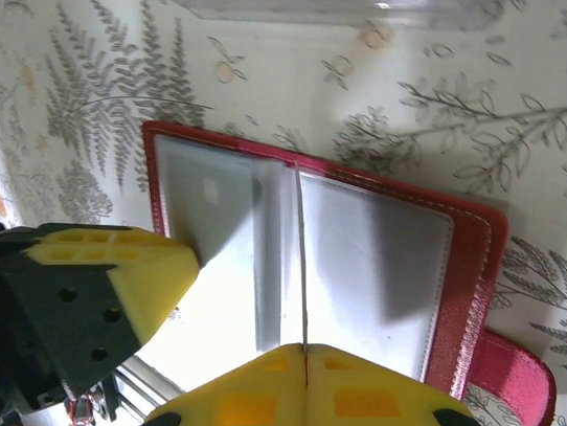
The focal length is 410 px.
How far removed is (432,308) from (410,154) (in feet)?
0.160

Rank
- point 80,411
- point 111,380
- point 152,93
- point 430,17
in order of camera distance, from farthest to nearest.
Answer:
point 80,411
point 111,380
point 152,93
point 430,17

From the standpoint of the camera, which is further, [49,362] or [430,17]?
[49,362]

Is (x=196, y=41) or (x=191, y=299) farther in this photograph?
(x=191, y=299)

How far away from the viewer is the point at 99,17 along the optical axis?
194 mm

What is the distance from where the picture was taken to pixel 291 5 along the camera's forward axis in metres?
0.127

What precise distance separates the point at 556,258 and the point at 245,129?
0.364 ft

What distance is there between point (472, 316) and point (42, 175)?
30.5 centimetres

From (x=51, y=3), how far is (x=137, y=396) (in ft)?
0.936

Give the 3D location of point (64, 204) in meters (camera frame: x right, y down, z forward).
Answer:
(-0.156, -0.006, 0.297)

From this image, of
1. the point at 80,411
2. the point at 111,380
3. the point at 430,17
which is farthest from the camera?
the point at 80,411

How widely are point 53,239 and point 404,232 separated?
14.5cm

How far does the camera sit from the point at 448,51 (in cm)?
10.3

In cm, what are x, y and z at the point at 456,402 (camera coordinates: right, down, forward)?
(2.8, 3.0, 6.4)

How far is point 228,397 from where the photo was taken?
2.78 inches

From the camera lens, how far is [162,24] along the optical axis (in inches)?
6.62

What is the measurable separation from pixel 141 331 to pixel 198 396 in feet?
0.344

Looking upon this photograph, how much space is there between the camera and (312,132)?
139 mm

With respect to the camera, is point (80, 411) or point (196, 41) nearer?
point (196, 41)

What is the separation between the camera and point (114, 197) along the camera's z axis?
0.244 metres

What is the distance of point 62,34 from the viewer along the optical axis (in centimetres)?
22.1

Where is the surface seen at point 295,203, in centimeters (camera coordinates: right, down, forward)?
(0.4, -0.3, 14.7)

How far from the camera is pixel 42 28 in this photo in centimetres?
23.2
